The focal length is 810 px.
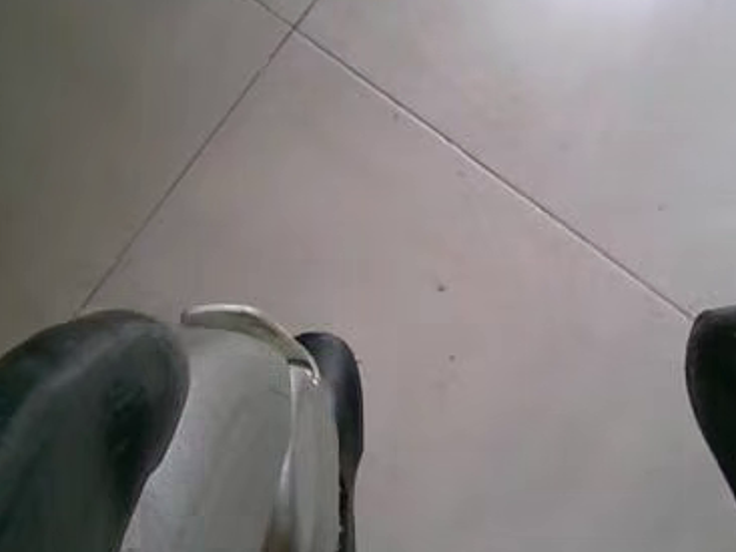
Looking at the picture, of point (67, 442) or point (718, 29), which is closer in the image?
point (67, 442)

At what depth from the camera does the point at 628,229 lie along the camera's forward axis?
0.63 metres

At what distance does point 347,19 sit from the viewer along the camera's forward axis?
645 mm

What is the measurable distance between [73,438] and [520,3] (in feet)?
2.05

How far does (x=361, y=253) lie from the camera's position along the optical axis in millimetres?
635

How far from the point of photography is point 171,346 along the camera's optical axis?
103mm

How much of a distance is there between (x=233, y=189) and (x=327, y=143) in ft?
0.27

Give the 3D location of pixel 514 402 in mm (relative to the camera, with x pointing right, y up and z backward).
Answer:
(113, -98, -626)

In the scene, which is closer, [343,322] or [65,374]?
[65,374]

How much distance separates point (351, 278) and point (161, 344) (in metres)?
0.54

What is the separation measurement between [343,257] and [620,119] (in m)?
0.24

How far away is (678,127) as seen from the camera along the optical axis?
0.63 metres

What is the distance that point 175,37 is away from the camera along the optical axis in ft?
2.14

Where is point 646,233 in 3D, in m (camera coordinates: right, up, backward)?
(0.217, 0.032, -0.626)

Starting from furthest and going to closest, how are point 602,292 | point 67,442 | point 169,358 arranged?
1. point 602,292
2. point 169,358
3. point 67,442

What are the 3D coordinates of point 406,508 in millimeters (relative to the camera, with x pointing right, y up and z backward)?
(30, -180, -628)

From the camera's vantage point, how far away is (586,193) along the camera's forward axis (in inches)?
24.79

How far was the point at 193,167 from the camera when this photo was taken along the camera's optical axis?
64.8 centimetres

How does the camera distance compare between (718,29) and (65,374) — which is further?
(718,29)

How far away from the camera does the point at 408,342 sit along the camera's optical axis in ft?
2.08

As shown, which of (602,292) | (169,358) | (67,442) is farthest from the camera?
(602,292)

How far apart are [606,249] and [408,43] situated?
22.4 cm

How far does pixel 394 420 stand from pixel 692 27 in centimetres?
38.5
